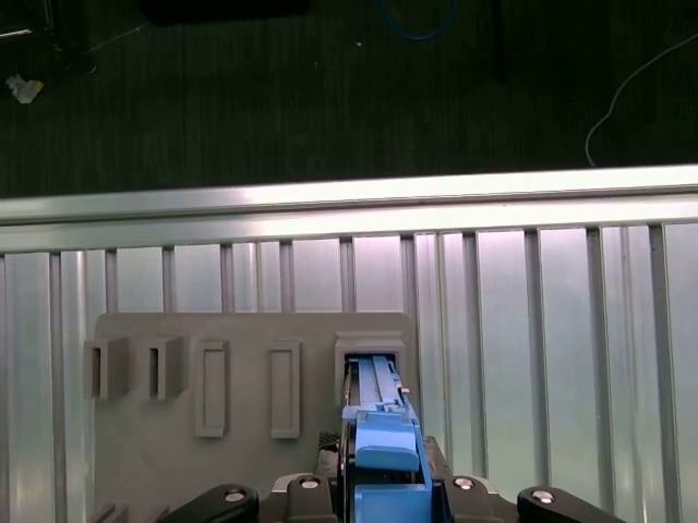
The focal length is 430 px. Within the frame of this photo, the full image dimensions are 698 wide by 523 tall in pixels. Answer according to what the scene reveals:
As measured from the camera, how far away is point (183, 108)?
1.14m

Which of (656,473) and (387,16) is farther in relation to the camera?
(387,16)

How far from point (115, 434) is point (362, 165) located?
3.058 ft

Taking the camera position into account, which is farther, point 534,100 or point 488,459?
point 534,100

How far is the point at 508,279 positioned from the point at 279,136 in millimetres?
956

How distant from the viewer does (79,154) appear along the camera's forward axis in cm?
114.9

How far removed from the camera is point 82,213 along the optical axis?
287mm

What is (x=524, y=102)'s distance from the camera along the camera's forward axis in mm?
1103

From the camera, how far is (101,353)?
0.26 metres

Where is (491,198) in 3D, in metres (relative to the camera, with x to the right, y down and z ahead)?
(0.092, -0.044, 0.281)

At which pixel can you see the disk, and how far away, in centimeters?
[377, 432], 12.7 centimeters

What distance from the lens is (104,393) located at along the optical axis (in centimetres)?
25.6

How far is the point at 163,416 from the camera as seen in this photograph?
277mm

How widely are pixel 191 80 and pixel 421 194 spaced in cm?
107.4

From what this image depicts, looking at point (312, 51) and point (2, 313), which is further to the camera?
point (312, 51)

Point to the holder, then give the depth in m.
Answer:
[218,337], 0.276 m

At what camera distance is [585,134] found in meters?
1.10

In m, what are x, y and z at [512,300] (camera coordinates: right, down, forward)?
(0.105, 0.022, 0.278)

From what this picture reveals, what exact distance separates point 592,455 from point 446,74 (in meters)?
1.04
